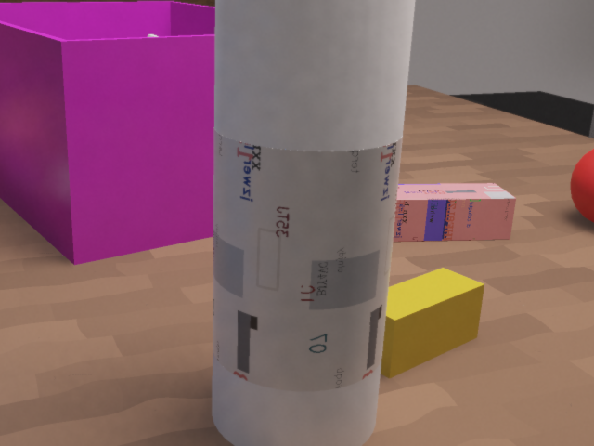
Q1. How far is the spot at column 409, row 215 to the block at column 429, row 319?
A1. Around 20.8 cm.

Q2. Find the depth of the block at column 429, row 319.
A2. It's 45.2 cm away.

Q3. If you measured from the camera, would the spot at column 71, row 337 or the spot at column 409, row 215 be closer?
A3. The spot at column 71, row 337, I think.

